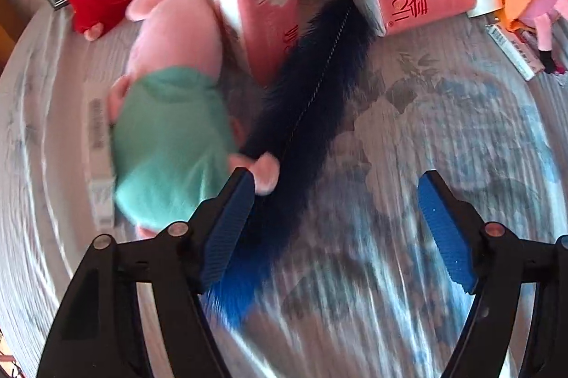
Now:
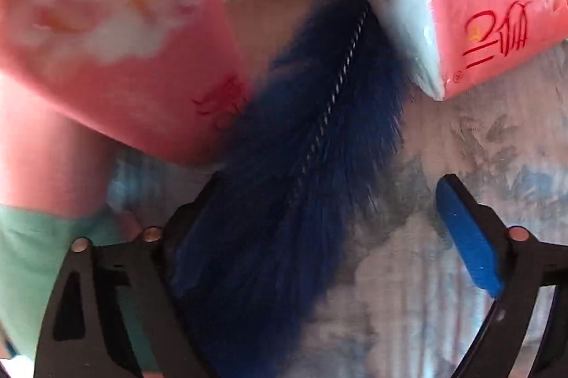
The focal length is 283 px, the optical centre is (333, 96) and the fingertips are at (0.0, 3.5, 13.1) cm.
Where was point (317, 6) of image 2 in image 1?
[326, 4]
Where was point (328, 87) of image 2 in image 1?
[330, 45]
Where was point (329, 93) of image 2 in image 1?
[331, 47]
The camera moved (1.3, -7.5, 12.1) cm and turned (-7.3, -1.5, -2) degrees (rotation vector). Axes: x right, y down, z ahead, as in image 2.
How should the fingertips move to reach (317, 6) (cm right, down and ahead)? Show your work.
Match in image 1: (326, 4)
Lens distortion: too large to triangulate
Depth by eye ~ 13.6 cm
Right of the camera ~ -0.8 cm
Down from the camera ~ -4.5 cm
From the fingertips = (right, down, depth) - fingertips = (-0.8, -4.5, 13.6) - (0.0, 3.5, 13.1) = (-0.8, -8.0, 0.5) cm
Would closing now pinch that exact spot? no
